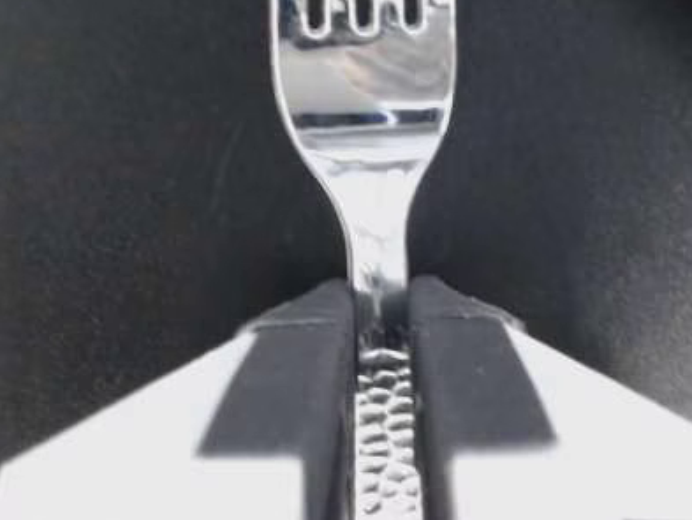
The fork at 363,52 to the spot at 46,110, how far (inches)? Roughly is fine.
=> about 2 in
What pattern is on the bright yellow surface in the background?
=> The background surface isn't bright yellow; it is dark, nearly black.
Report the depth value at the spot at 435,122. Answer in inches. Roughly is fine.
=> about 5 in
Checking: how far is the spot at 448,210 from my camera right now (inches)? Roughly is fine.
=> about 6 in
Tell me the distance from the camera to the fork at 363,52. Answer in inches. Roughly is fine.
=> about 5 in
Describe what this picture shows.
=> A shiny silver fork with a textured handle is held between the dark-padded white jaws of a gripper, over a dark surface.
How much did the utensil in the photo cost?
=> The photo can't show what the utensil cost.
